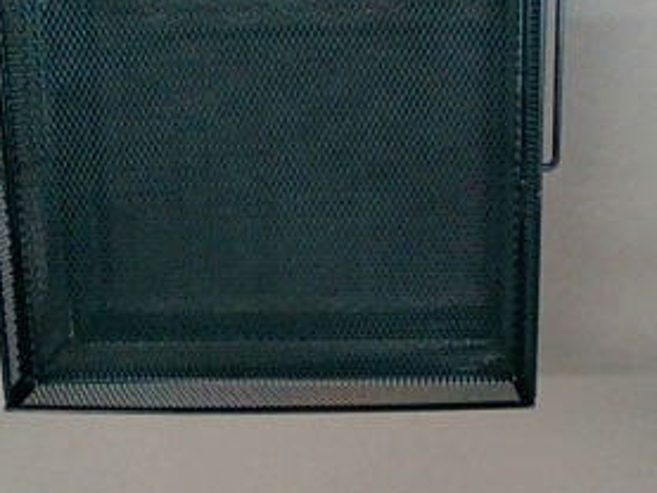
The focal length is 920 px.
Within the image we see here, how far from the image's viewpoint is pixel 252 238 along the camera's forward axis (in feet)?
1.811

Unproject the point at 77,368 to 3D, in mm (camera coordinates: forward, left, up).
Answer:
(461, 125, -61)

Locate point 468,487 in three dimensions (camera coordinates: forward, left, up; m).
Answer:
(0.595, -0.090, -0.155)

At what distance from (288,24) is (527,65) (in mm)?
168

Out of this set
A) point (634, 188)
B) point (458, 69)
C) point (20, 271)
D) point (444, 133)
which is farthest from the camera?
point (634, 188)

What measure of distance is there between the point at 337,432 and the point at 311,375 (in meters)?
0.150

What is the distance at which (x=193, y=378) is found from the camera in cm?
44.6

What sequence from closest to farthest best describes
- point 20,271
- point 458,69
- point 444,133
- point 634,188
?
point 20,271 → point 458,69 → point 444,133 → point 634,188

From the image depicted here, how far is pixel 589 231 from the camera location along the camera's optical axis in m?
0.556

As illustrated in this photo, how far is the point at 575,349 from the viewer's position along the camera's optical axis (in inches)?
22.51

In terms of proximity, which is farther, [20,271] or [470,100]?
[470,100]

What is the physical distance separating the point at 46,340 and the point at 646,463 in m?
0.377

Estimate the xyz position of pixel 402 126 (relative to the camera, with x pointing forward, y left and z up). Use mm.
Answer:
(514, -41, 67)

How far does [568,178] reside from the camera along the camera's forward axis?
1.802 feet

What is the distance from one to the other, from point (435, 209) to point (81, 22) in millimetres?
224

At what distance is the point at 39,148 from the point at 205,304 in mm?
150

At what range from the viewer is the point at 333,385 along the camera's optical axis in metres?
0.439

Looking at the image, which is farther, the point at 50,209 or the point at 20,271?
the point at 50,209

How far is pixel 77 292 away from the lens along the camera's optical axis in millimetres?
538

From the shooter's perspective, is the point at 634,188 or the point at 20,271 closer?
the point at 20,271

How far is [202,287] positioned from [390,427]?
0.489 ft

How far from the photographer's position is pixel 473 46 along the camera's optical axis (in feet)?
1.462

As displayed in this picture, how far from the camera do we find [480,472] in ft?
1.943
